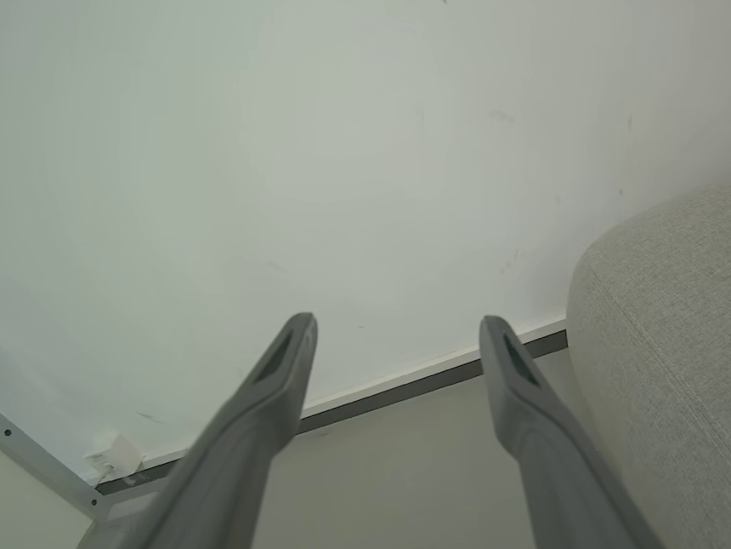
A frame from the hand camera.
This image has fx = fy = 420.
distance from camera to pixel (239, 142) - 25 inches.
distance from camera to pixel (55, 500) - 32 inches.
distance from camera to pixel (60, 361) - 35 inches.
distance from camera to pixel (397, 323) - 30 inches.
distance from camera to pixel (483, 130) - 23 inches.
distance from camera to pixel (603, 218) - 24 inches.
